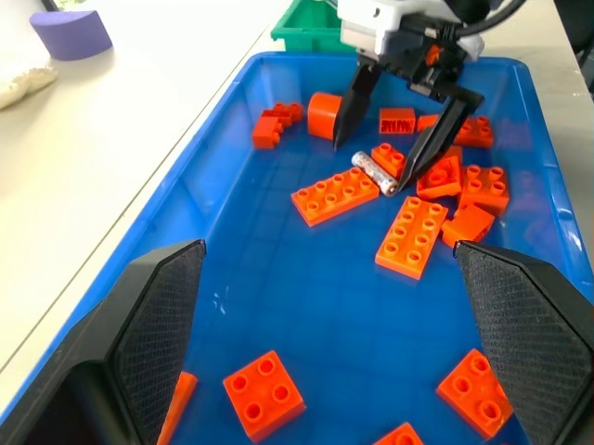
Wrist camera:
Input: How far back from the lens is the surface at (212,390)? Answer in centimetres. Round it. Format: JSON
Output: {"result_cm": 19}
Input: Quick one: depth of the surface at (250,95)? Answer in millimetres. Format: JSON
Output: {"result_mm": 315}
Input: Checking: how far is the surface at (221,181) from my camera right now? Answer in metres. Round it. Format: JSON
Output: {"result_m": 0.28}
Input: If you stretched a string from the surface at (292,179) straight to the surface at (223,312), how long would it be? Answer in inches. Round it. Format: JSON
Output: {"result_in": 5}
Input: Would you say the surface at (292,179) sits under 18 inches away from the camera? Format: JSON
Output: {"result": true}
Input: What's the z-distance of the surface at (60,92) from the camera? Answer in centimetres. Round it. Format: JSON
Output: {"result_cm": 45}
